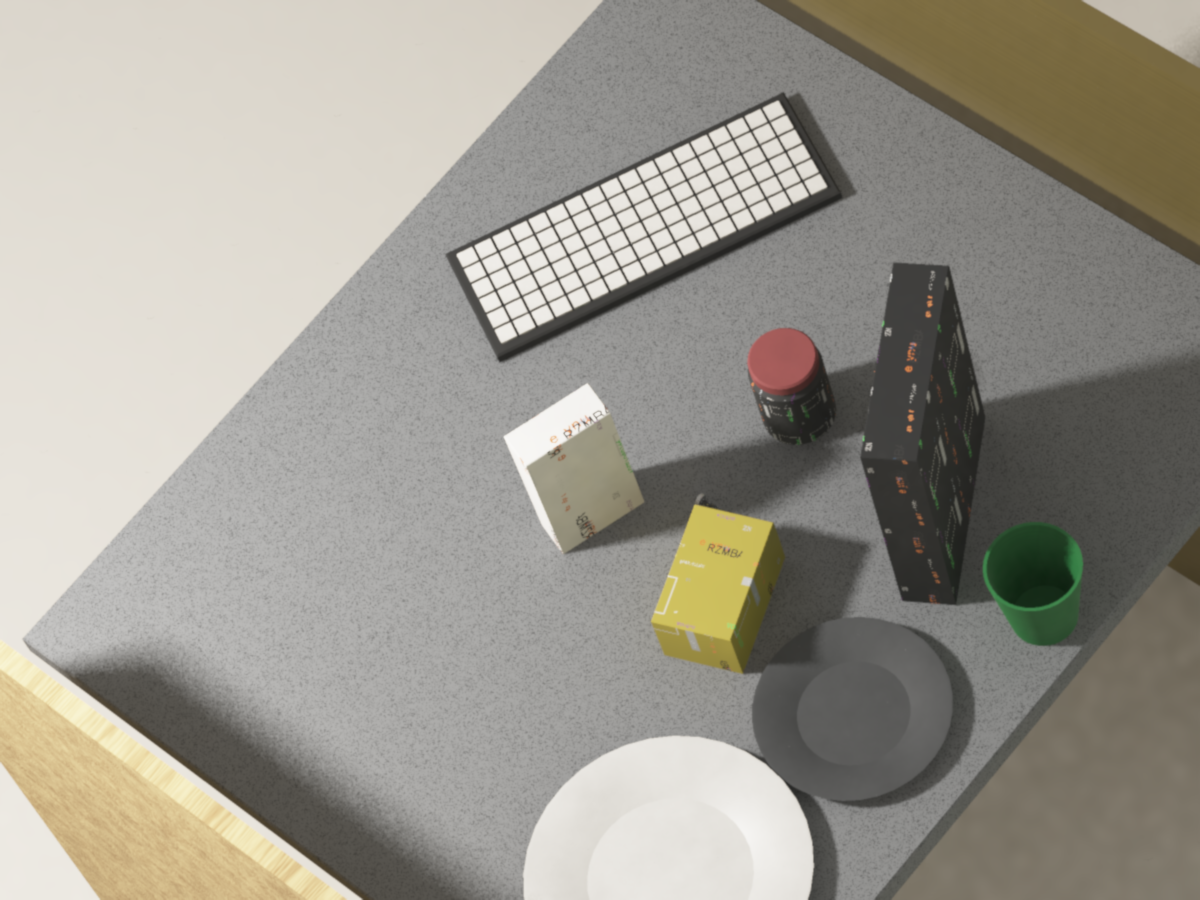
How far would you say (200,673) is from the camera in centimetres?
417.3

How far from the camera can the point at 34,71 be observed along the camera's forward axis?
555.3 cm

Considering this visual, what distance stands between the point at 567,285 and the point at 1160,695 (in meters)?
0.963

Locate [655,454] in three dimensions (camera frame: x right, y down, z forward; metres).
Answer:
(0.051, 0.004, 4.192)

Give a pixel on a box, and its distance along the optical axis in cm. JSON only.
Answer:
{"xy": [718, 589], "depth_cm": 403.4}

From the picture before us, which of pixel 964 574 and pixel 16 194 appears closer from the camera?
pixel 964 574

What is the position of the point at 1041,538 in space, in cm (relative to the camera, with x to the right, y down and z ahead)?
(38.7, 7.8, 399.0)

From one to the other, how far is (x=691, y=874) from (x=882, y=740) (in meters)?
0.206

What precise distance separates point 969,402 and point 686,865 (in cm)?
48.4

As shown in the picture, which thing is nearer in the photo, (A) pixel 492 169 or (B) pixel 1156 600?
(A) pixel 492 169

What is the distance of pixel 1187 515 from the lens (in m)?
4.060

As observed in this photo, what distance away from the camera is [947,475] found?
13.030 ft

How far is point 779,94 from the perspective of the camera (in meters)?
4.339

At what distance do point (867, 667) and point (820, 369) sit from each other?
0.274m

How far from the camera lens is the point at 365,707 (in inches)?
162.34

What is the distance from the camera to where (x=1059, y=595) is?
404.1 centimetres

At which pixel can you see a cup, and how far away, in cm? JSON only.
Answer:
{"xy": [1036, 581], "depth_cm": 404.4}

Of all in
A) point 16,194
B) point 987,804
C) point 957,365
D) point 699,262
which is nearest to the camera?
point 957,365

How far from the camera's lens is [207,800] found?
3780 mm
